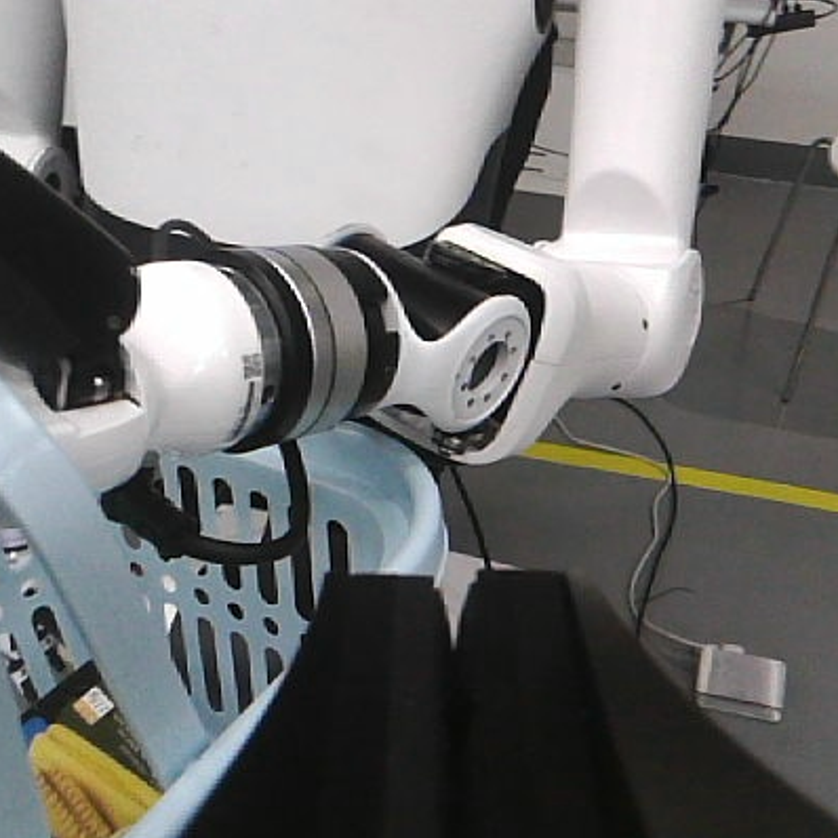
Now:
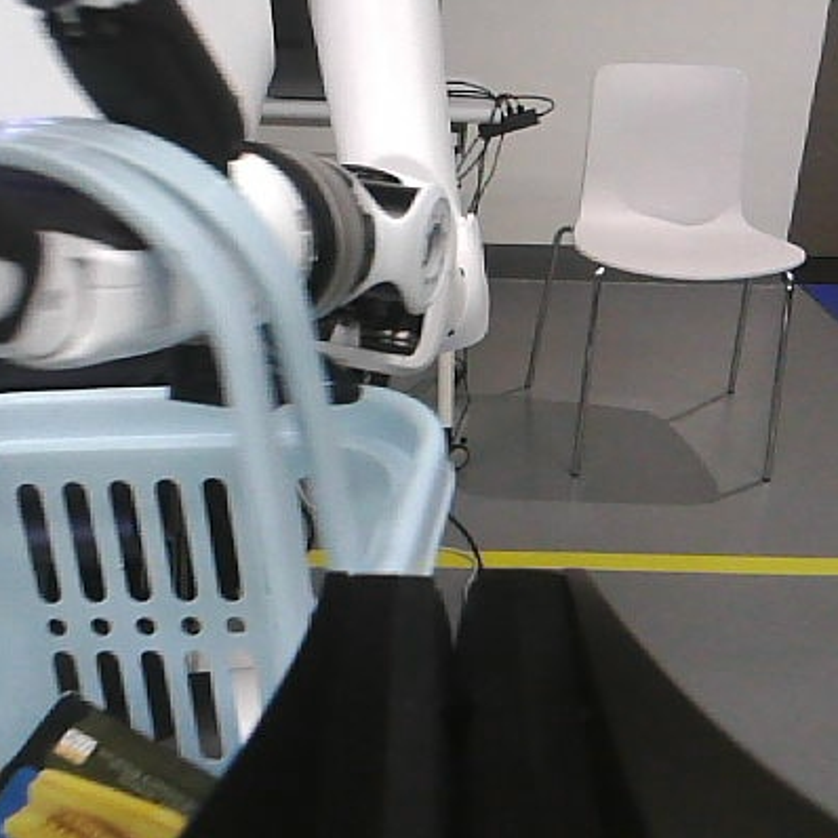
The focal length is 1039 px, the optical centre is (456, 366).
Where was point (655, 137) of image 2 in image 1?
out of view
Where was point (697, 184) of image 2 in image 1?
out of view
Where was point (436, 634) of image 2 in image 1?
on the gripper
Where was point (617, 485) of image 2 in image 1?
[831, 418]
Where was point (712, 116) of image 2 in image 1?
out of view
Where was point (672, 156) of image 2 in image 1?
out of view
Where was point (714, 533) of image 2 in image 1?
out of view
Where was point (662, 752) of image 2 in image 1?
on the gripper
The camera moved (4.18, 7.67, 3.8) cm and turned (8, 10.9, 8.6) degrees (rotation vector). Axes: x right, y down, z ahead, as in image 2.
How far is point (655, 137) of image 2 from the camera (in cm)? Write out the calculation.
Same point in image 1: out of view, so can't triangulate
Depth by eye ≈ 238.3 cm
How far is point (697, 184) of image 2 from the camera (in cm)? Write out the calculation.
Same point in image 1: out of view, so can't triangulate
Depth by eye ≈ 241.1 cm
